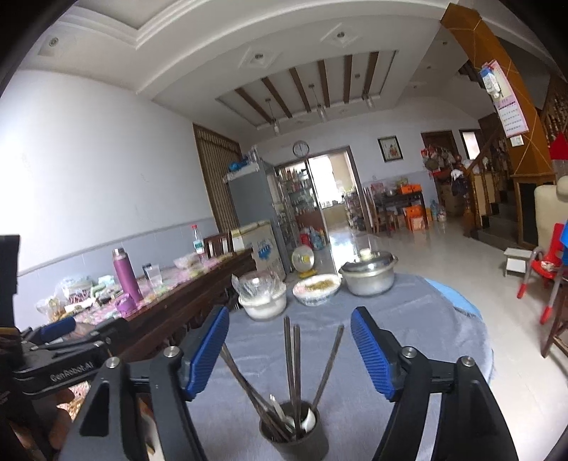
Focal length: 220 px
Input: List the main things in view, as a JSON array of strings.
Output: ["table with grey cover", "dark container holding long utensils", "silver lidded pot", "bowls", "purple bottle", "dark wooden counter", "fridge", "wall clock", "picture frame", "calendar", "red chair", "staircase", "gripper"]
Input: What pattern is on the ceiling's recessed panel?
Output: It has a row of parallel dark brown strips across a white surface.
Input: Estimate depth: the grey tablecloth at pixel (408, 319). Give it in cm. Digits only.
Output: 49.8
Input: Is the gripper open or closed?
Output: Open
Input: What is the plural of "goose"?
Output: Geese
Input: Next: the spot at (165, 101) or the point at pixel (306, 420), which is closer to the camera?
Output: point at pixel (306, 420)
